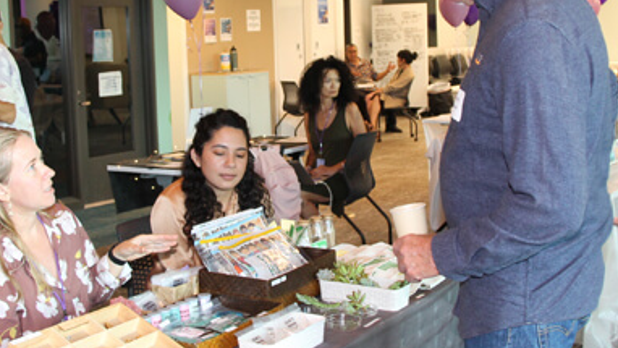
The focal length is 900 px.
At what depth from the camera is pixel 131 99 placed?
906cm

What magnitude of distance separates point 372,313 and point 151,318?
0.58 meters

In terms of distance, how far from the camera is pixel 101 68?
8.67 m

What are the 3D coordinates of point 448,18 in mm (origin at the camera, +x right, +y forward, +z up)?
(1471, 9518, 1635)

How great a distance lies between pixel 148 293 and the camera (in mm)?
2483

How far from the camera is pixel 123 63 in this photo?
8.95 meters

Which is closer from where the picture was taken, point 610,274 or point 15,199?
point 15,199

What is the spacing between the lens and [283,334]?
6.91 ft

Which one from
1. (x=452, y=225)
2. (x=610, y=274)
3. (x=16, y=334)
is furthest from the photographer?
(x=610, y=274)

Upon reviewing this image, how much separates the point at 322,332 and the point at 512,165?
0.78m

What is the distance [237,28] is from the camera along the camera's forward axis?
11.9 m

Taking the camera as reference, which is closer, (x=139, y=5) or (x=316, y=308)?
(x=316, y=308)

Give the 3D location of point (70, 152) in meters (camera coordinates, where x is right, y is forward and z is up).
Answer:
(-2.24, 8.43, 0.20)

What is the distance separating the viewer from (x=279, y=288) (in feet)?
7.66

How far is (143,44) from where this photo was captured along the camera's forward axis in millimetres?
9090

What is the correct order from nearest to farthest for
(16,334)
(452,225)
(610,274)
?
1. (452,225)
2. (16,334)
3. (610,274)

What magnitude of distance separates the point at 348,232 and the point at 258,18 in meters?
6.03

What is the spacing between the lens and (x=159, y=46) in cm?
913

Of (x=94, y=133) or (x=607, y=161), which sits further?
(x=94, y=133)

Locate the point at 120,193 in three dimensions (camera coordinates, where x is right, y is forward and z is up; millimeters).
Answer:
(-1211, 5787, -125)

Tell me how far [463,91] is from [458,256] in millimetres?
309

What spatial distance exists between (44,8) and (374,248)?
20.5 ft

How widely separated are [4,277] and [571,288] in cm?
142
